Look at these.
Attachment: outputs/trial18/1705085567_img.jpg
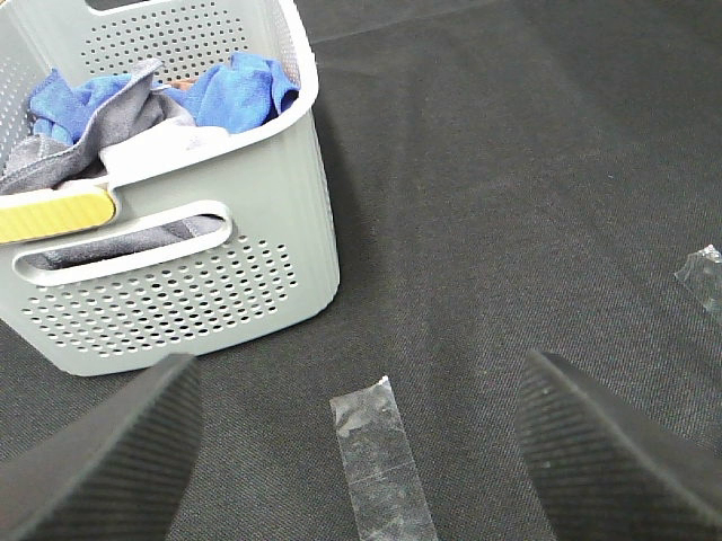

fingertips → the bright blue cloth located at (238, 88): 43 cm.
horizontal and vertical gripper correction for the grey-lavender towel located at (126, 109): Left 18 cm, then up 2 cm.
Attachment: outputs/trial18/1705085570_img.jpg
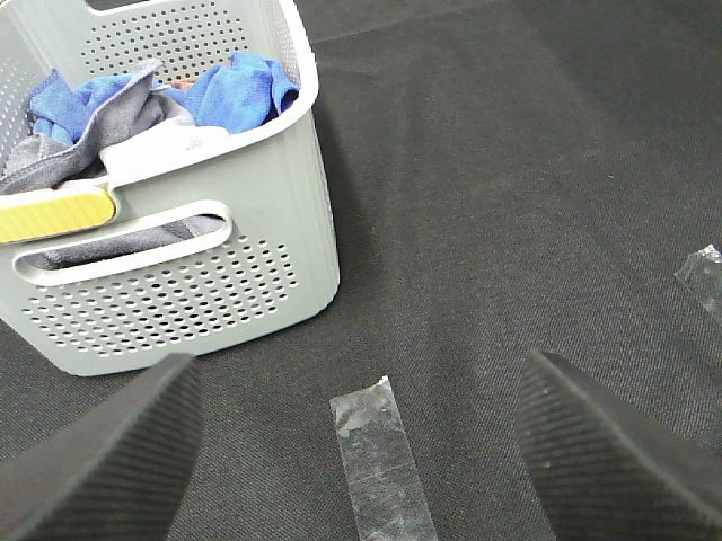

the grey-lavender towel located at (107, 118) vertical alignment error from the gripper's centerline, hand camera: Up 1 cm.
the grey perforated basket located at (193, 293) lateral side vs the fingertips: Left.
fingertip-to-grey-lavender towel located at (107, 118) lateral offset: Left 19 cm.
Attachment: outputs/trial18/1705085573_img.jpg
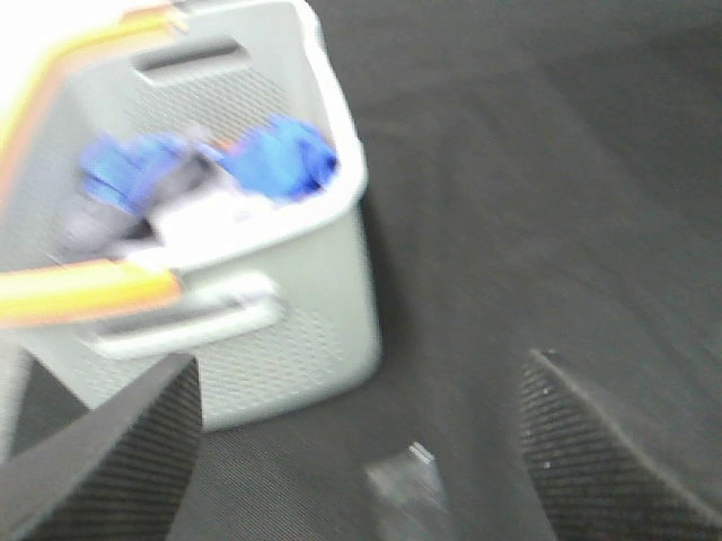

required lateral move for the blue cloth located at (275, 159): Left.
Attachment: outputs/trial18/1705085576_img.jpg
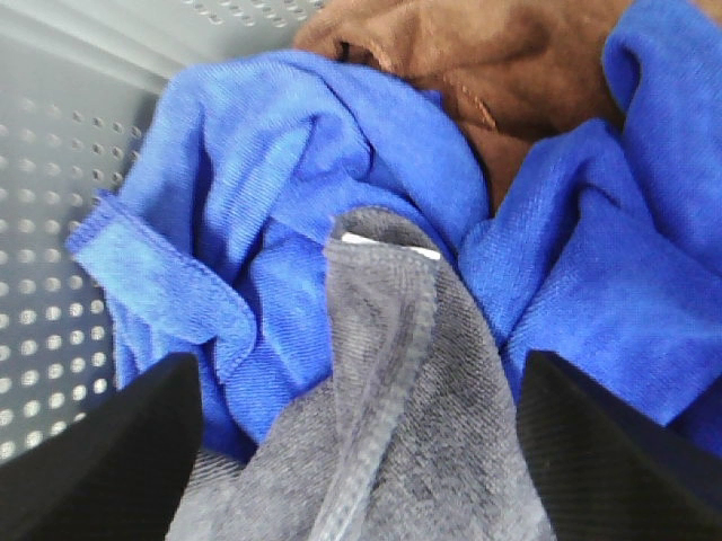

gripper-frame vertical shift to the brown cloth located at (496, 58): Up 6 cm.
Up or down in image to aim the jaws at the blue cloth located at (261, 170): Up.
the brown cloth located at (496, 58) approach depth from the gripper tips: 13 cm.
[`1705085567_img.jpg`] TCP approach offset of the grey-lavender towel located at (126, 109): 36 cm.
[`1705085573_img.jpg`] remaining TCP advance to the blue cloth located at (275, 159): 43 cm.
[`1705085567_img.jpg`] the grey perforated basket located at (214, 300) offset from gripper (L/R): Left 9 cm.
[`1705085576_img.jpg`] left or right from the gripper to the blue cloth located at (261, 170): Left.
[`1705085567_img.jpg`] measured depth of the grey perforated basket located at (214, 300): 38 cm.
